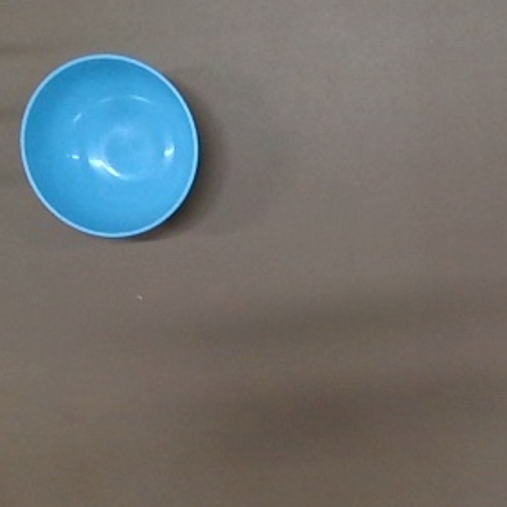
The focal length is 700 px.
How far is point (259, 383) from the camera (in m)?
0.602
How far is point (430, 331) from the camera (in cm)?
58.9
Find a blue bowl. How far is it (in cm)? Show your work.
Position in the image: (110, 148)
Edge pixels: (108, 54), (108, 236)
Span in the image = 236 - 54 = 182 px
Physical span ≈ 13.7 cm
Depth = focal length × physical span / span in the image = 700 × 13.7 / 182 = 52.7 cm
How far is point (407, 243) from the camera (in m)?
0.576
